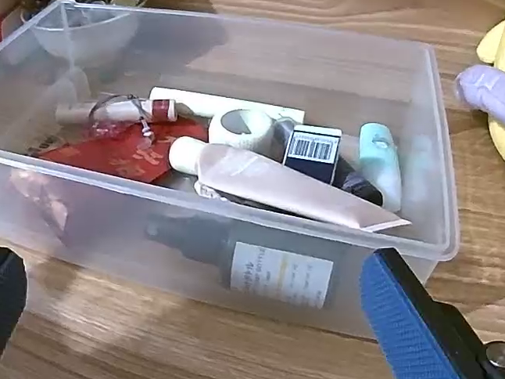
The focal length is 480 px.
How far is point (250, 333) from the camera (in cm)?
20.7
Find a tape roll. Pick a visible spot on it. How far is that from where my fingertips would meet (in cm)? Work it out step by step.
Where the fingertips would meet: at (193, 263), depth ≈ 12.9 cm
Tape roll: at (239, 127), depth ≈ 30.0 cm
Ahead = object depth - fingertip depth = 30.0 - 12.9 = 17.1 cm
Right of the fingertips ≈ 3.0 cm
Down from the fingertips ≈ -3.8 cm
Distance = √(ahead² + right² + down²) = √(17.1² + 3.0² + (-3.8)²) = 17.8 cm
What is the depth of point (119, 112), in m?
0.320
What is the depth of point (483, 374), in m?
0.066
